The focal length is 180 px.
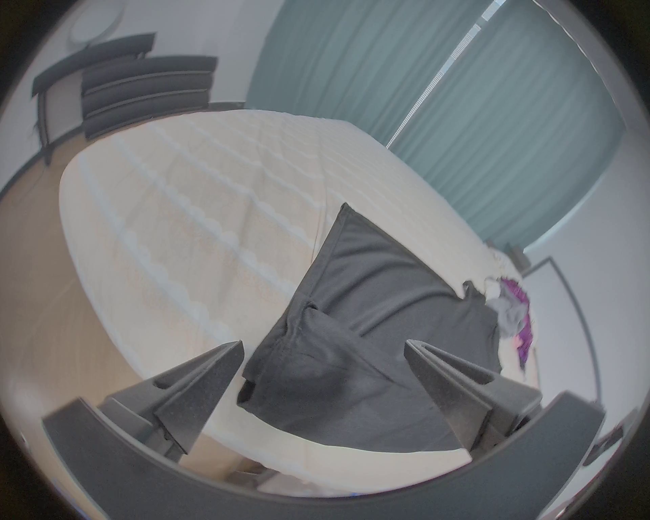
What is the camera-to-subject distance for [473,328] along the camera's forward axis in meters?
0.329

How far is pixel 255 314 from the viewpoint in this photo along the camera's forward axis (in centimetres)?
15.6

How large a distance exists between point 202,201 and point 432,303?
40.2 centimetres

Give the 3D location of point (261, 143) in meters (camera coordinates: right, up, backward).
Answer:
(-0.139, 0.255, -0.330)

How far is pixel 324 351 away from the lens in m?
0.157

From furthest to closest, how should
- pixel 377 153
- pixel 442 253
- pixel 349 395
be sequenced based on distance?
pixel 377 153, pixel 442 253, pixel 349 395

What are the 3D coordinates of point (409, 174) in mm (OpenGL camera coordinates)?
(477, 481, -867)

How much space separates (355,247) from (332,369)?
0.572 ft

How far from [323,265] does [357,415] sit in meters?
0.171

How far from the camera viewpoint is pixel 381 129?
1.225 metres

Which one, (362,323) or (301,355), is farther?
(362,323)

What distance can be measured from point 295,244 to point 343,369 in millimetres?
154

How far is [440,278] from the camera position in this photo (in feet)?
1.177

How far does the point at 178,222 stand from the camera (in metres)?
0.159

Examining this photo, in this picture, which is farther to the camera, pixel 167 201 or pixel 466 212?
pixel 466 212

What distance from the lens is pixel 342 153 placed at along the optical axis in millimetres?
509

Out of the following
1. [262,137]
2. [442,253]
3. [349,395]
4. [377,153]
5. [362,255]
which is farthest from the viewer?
[377,153]

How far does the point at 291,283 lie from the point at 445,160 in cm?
164.0

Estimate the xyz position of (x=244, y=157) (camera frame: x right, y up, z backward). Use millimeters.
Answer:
(-146, 187, -277)

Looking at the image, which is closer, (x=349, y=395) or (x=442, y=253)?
(x=349, y=395)

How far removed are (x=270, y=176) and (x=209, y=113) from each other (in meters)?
0.305

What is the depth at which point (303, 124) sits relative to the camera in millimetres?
543

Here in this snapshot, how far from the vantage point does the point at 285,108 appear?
142.9 centimetres
